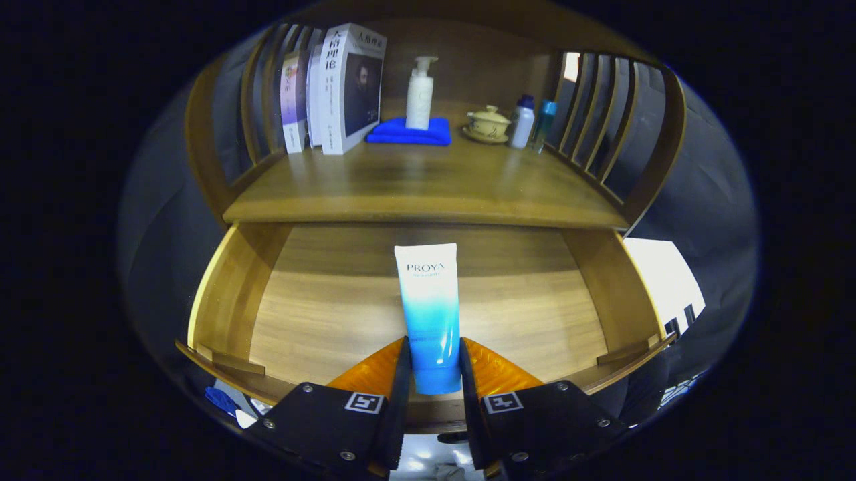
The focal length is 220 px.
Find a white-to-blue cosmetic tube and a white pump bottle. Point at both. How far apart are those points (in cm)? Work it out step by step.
White-to-blue cosmetic tube: at (429, 304), depth: about 13.1 cm
White pump bottle: at (420, 93), depth: about 27.4 cm
Gap across the image: about 33.8 cm
Depth gap = 27.4 - 13.1 = 14.3 cm
Distance = sqrt(gap across the image^2 + depth gap^2) = sqrt(33.8^2 + 14.3^2) = 36.7 cm
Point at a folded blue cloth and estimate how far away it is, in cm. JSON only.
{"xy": [407, 133], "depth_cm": 30.7}
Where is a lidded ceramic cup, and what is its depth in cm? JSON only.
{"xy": [489, 123], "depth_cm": 31.2}
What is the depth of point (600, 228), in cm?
22.1
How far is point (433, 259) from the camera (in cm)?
13.3
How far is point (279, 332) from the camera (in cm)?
19.4
